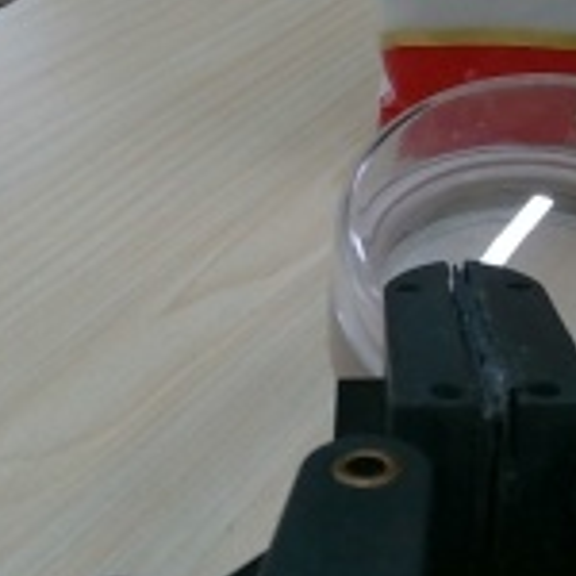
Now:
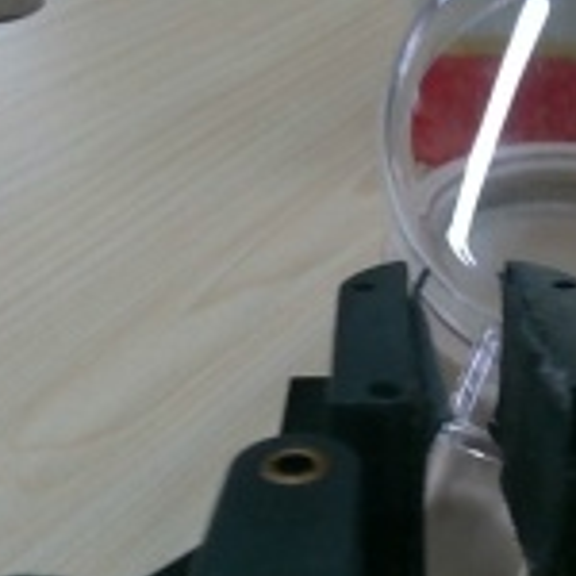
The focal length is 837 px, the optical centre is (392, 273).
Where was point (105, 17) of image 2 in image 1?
[85, 4]
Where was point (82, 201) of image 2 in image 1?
[58, 200]
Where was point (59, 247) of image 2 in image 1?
[34, 249]
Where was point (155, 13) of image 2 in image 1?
out of view
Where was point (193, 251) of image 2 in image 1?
[169, 250]
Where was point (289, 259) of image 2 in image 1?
[266, 256]
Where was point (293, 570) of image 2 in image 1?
on the gripper
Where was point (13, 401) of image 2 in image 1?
out of view
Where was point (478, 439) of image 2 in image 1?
hidden
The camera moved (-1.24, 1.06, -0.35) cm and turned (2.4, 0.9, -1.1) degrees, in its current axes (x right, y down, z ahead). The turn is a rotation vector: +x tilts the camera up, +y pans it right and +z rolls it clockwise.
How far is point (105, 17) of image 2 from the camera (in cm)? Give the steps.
Match in image 1: (85, 4)
Lens distortion: small
Corrected for the turn = (85, 4) rotated by (-2.4, -0.9, 1.1) degrees = (79, 35)
Disparity in x = 79 - 105 = -26 px
Pixels from centre = 79 - 392 = -313 px
Depth = (focal length * move right - pixels from centre * move ahead) / disparity = (837 * (-1.24) - (-313) * (-0.35)) / (-26) = (-1037.88 - 109.55) / (-26) = -1147.43 / (-26) = 44.1 cm
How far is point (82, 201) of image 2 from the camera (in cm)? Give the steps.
Match in image 1: (58, 200)
Lens distortion: small
Corrected for the turn = (58, 200) rotated by (-2.4, -0.9, 1.1) degrees = (45, 228)
Disparity in x = 45 - 82 = -37 px
Pixels from centre = 45 - 392 = -347 px
Depth = (focal length * move right - pixels from centre * move ahead) / disparity = (837 * (-1.24) - (-347) * (-0.35)) / (-37) = (-1037.88 - 121.45) / (-37) = -1159.33 / (-37) = 31.3 cm
